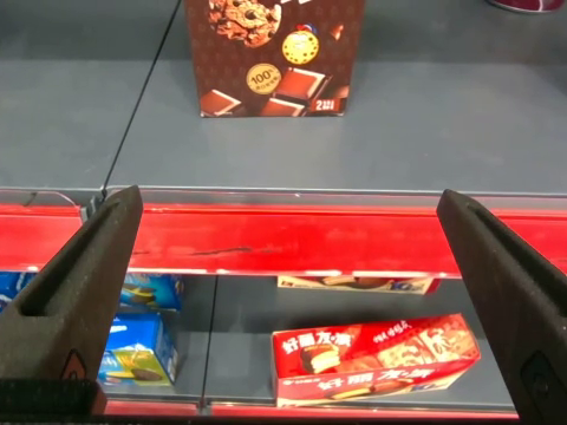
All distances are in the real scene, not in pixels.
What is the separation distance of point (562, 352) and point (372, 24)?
30.9 centimetres

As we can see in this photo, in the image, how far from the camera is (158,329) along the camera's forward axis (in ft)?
1.55

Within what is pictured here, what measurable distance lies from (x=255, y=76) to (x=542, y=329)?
192mm

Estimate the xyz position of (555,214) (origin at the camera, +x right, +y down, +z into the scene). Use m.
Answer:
(0.147, 0.001, 0.213)

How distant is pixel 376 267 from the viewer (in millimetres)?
227

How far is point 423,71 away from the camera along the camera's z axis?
0.28 m

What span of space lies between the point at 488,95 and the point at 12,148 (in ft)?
1.02

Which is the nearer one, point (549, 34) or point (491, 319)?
point (491, 319)

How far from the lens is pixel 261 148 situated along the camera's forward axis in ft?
0.75

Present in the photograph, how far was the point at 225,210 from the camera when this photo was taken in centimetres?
20.9

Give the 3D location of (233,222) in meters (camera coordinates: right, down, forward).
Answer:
(-0.028, 0.006, 0.212)

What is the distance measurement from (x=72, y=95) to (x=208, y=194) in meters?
0.14

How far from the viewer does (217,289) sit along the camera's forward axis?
2.071 ft

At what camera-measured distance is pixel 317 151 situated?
22.8cm

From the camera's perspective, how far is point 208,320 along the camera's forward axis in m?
0.60

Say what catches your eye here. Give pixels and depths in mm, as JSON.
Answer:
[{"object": "red shelf-edge strip", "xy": [279, 241], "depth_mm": 219}, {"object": "red snack box", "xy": [373, 353], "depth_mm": 474}]

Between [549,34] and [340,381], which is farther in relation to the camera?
[340,381]

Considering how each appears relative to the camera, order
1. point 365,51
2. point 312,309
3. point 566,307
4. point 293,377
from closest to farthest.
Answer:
point 566,307, point 365,51, point 293,377, point 312,309
